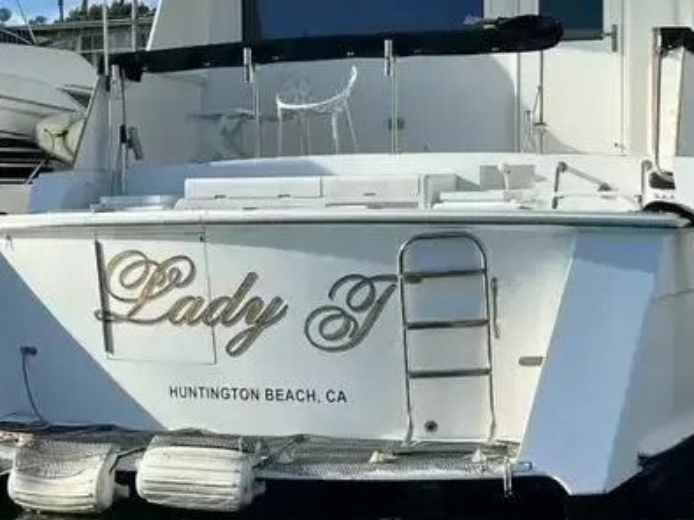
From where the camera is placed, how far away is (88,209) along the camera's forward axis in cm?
728

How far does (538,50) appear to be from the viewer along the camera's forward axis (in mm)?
6970

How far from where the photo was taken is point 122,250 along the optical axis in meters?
6.42

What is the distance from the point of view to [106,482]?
20.0 ft

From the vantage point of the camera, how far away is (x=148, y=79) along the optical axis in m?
8.12

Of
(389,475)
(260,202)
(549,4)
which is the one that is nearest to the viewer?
(389,475)

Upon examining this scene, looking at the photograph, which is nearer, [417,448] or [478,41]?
[417,448]

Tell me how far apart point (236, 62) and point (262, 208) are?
1.23m

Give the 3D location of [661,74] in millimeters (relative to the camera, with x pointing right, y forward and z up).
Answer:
(1577, 6806, 930)

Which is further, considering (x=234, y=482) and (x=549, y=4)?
(x=549, y=4)

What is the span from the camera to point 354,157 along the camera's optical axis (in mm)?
7254

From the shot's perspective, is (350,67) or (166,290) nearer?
(166,290)

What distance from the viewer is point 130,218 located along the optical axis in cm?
628

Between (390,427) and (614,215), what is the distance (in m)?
1.39

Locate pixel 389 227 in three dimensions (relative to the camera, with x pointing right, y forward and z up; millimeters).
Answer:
(184, 5947, 142)

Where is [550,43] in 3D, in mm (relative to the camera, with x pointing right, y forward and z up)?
(1044, 6969, 1112)

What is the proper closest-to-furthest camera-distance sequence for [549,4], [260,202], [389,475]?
[389,475]
[260,202]
[549,4]

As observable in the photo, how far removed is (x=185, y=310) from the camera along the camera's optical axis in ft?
21.0

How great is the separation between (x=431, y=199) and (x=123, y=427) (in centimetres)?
186

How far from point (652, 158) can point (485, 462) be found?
2.06 meters

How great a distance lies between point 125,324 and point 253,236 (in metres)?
0.85

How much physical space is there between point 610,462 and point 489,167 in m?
1.98

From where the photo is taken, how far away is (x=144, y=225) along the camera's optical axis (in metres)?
6.29
